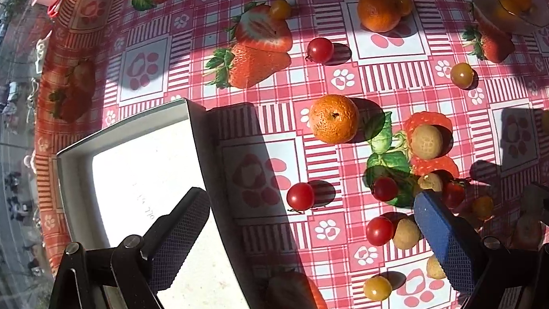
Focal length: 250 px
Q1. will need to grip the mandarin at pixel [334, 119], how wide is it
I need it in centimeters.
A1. Around 3.6 cm across.

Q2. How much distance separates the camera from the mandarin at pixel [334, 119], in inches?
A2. Around 6.6 in.

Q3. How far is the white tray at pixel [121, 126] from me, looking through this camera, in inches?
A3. 6.8 in.

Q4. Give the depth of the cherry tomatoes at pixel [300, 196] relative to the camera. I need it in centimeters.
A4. It's 17.3 cm away.

